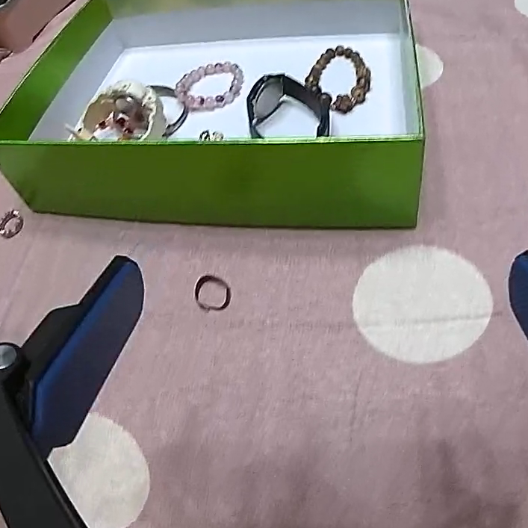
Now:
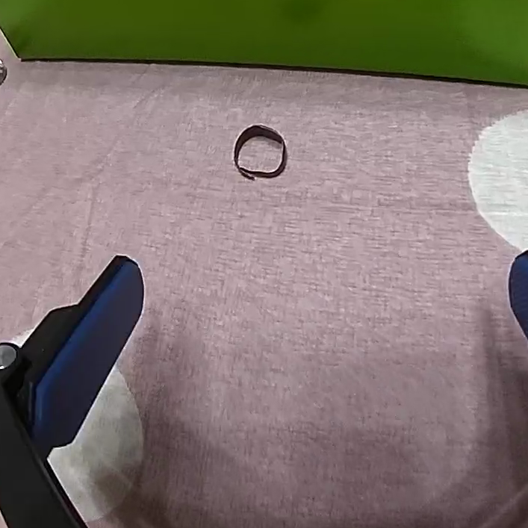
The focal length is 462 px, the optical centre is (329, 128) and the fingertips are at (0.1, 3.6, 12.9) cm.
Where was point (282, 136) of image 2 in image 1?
[226, 281]
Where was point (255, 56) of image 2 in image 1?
[207, 218]
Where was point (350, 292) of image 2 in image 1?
[272, 383]
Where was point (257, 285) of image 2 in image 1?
[214, 381]
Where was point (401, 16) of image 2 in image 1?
[300, 196]
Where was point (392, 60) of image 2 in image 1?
[301, 220]
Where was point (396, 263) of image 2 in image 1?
[301, 364]
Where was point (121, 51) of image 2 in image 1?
[110, 211]
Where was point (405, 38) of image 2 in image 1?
[307, 207]
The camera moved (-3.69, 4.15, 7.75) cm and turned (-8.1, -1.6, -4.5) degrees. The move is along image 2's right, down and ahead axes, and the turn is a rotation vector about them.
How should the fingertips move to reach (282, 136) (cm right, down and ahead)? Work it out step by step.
Same point in image 1: (226, 281)
Lens distortion: too large to triangulate
Depth ≈ 17.5 cm
Right of the camera = (x - centre x) * depth / focal length = (282 - 329) * 17.5 / 462 = -1.8 cm
Down from the camera = (y - centre y) * depth / focal length = (136 - 128) * 17.5 / 462 = 0.3 cm
From the fingertips = (right, down, depth) - fingertips = (-1.8, 0.3, 17.5) - (0.1, 3.6, 12.9) = (-1.9, -3.3, 4.6) cm
If I closed now, would that point be between the fingertips? no
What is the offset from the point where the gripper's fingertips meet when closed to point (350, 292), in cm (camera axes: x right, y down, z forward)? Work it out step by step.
Same point in image 1: (272, 383)
Lens distortion: too large to triangulate
Depth ≈ 13.6 cm
Right of the camera ≈ 0.7 cm
Down from the camera ≈ 5.1 cm
From the fingertips = (right, down, depth) - fingertips = (0.7, 5.1, 13.6) - (0.1, 3.6, 12.9) = (0.6, 1.5, 0.7) cm
If I closed now, would that point be between the fingertips? maybe
